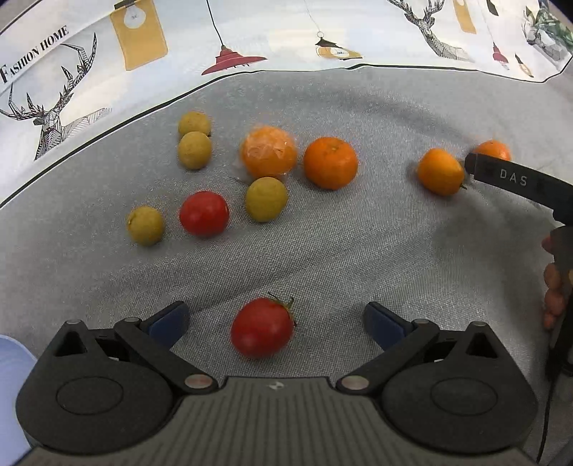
Operator: What is the true 3D distance from the spot at [415, 120] to the spot at [275, 301]?
[A] 73.3cm
[B] 39.0cm
[C] 20.7cm
[D] 11.0cm
Robot: C
Operator: Give me the depth of the spot at [462, 107].
[A] 22.8cm
[B] 16.1cm
Robot: A
Operator: camera to the spot at [308, 155] longer than camera to the spot at [424, 41]?
[A] No
[B] Yes
Robot: A
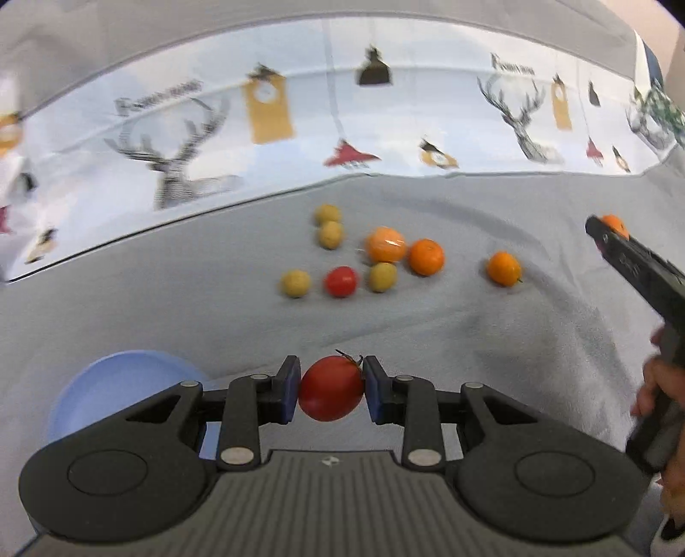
Operator: What is the true 3D distance from the spot at [554, 355] to the spot at [378, 290]?
[A] 19.4cm
[B] 30.6cm
[C] 7.8cm
[D] 12.3cm
Robot: A
Operator: Give me the depth of the spot at [321, 293].
[A] 13.9cm
[B] 64.0cm
[C] 29.9cm
Robot: C
Operator: camera to the spot at [378, 290] longer than camera to the spot at [152, 459]?
[A] Yes
[B] No
Robot: A
